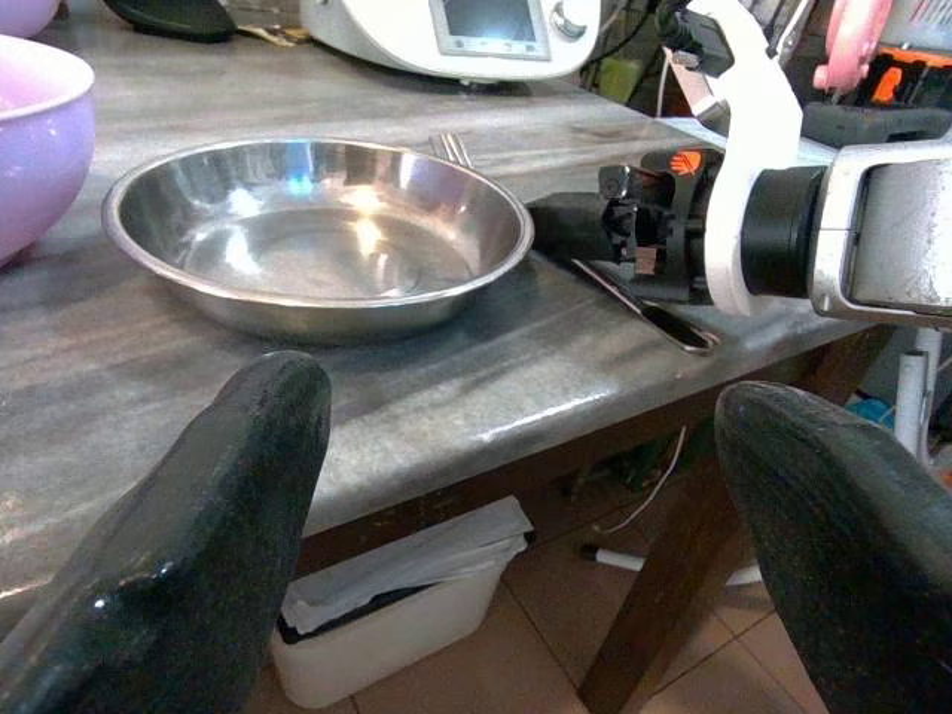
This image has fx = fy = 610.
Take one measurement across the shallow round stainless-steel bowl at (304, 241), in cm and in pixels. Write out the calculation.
Real size ~ 14.7 cm
Endpoints: (115, 241), (530, 241)
Apparent size = 530 - 115 = 415 px
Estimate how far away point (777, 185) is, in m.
0.21
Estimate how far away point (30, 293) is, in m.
0.22
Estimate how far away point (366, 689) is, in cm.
81.9
